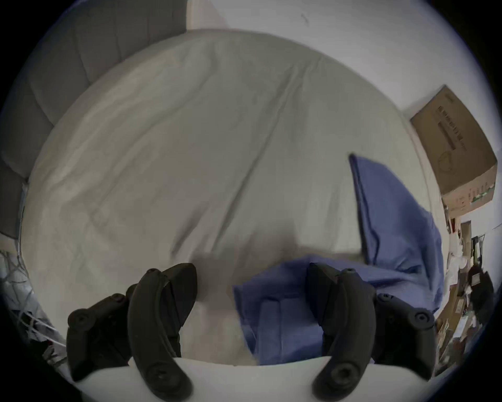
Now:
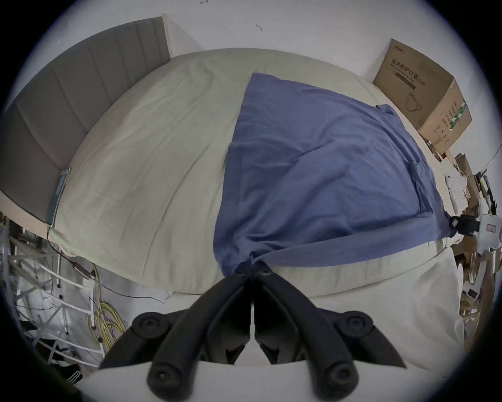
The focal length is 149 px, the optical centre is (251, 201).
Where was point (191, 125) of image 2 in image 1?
[121, 207]
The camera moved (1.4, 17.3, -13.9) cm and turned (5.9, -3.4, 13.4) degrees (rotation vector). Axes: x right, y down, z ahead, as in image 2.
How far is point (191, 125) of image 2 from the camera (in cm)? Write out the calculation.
Same point in image 1: (121, 207)
Lens distortion: too large to triangulate
Depth ~ 23.1 cm
